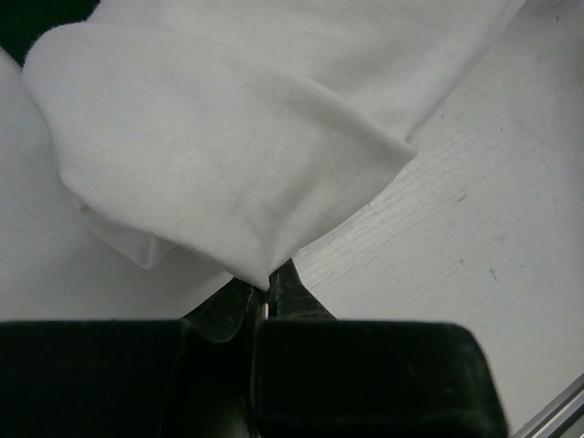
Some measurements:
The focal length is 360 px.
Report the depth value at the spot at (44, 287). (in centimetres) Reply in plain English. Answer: In this image, the depth of the spot at (44, 287) is roughly 16.4 cm.
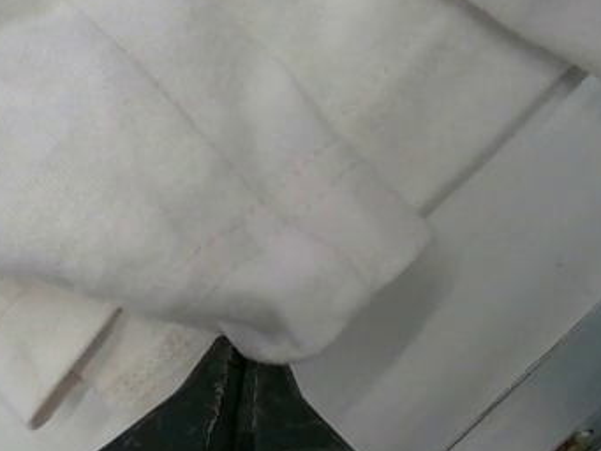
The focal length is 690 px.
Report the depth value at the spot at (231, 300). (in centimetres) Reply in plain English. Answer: In this image, the depth of the spot at (231, 300) is roughly 13.2 cm.
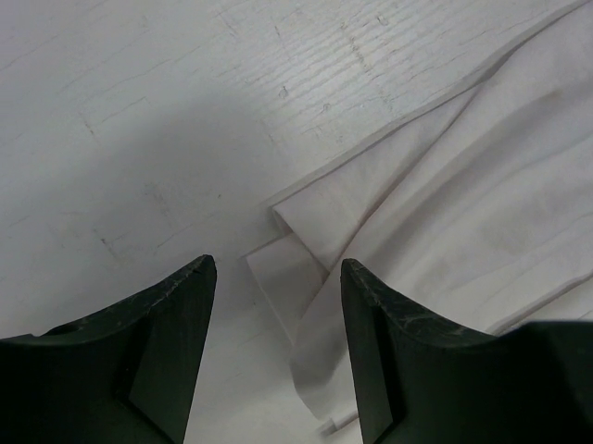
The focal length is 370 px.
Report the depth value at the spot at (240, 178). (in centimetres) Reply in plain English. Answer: In this image, the depth of the spot at (240, 178) is roughly 16.0 cm.
